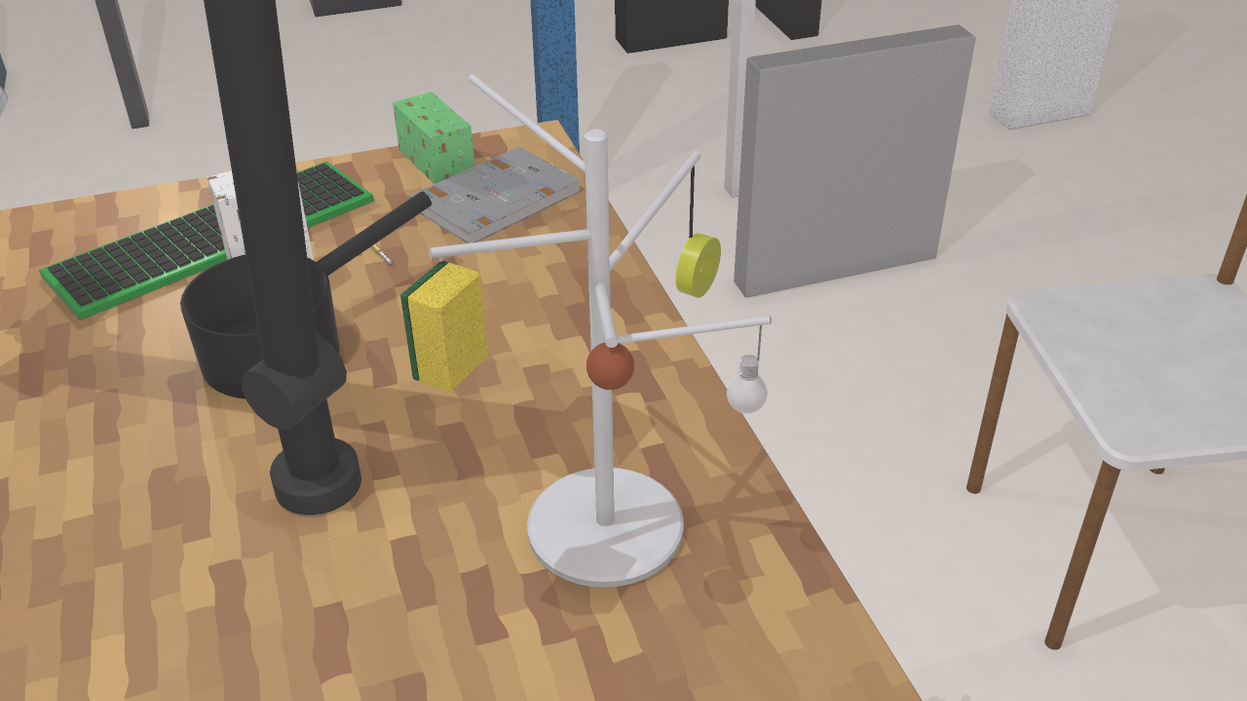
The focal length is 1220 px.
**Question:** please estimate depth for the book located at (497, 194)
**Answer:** ~1.74 m

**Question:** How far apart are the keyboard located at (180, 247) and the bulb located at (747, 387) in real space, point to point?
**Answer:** ~0.92 m

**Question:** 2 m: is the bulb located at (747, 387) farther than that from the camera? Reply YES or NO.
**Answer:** NO

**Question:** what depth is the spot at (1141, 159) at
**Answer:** ~3.41 m

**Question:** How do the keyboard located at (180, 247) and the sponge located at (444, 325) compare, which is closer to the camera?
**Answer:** the sponge

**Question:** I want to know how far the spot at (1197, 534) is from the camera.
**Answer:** ~2.29 m

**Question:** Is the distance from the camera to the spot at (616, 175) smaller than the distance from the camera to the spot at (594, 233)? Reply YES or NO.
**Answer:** NO

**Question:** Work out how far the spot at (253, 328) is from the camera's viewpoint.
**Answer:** ~1.52 m

